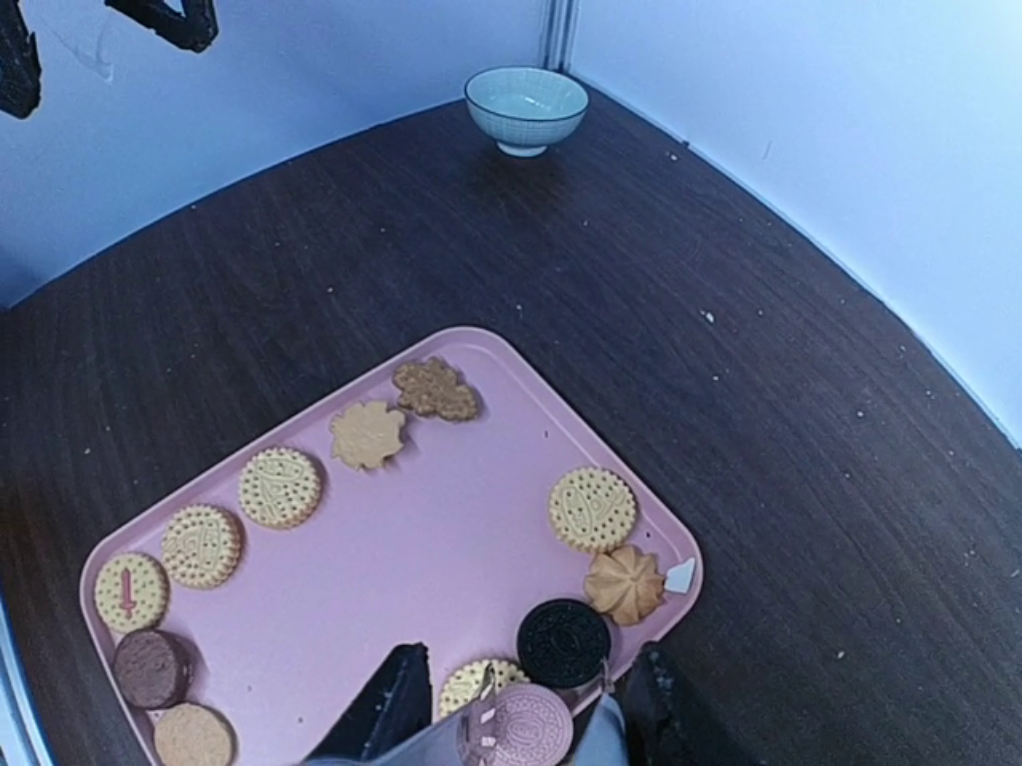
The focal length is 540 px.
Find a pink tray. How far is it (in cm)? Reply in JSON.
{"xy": [431, 549], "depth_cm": 27.3}
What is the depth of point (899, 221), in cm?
39.1
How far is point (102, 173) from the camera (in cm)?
37.6
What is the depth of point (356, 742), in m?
0.060
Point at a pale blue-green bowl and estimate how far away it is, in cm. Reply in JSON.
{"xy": [537, 104], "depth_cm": 47.3}
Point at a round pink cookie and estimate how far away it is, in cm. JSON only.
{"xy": [534, 717], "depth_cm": 22.0}
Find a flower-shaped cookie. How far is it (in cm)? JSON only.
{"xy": [368, 431], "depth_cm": 29.3}
